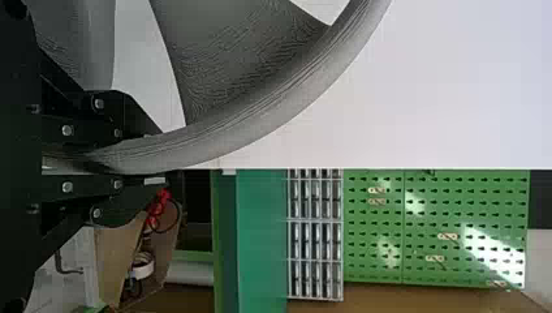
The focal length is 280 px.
Pixel <272, 245> or pixel <82, 111>: which one is nearer the camera?
=> pixel <82, 111>
delta depth pixel <102, 275> vs pixel <344, 21>? Roughly is fine.
=> around 27 in
I'd like the distance from the camera to pixel <431, 65>. Roughly is fine.
=> around 14 in
How far back from the lens is pixel <110, 163>? Roughly is fine.
=> around 5 in
